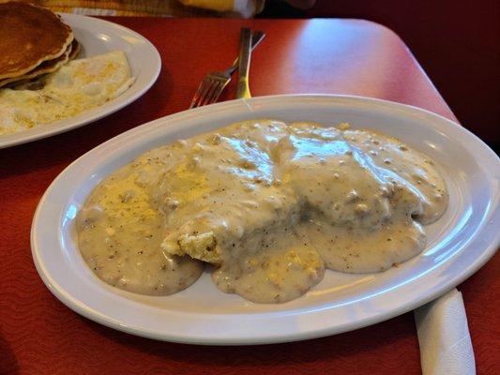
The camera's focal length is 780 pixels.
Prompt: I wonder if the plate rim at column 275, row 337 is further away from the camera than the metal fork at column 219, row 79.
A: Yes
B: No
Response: B

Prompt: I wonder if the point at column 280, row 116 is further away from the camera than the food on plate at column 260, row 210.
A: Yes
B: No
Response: A

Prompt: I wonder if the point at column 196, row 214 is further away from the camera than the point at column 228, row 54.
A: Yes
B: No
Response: B

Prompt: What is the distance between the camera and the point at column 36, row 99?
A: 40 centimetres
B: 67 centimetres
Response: B

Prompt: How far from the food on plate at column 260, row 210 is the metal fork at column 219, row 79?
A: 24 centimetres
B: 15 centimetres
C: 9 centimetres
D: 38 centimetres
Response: A

